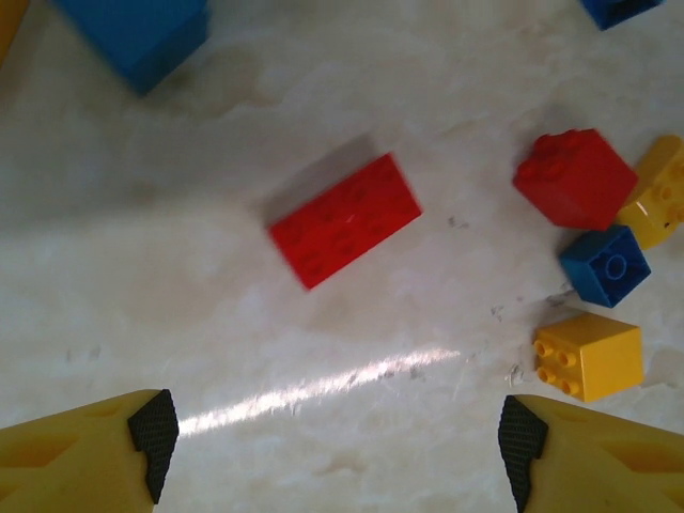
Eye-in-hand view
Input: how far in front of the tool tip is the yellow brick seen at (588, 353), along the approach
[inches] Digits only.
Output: 3.9
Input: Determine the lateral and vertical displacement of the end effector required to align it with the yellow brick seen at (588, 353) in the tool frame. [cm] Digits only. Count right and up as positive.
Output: [12.5, -6.1]
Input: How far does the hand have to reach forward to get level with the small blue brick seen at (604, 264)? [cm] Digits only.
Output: 12.4
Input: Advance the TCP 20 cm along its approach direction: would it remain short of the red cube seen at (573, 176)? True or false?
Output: False.
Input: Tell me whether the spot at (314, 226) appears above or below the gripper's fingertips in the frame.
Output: Above.
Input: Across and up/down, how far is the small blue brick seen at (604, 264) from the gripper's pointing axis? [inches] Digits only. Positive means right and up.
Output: [5.4, -1.0]
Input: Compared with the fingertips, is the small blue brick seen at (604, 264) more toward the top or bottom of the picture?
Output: Top.
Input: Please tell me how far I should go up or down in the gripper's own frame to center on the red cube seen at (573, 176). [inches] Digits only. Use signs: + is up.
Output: 0.9
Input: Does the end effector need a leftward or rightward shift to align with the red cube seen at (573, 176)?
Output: right
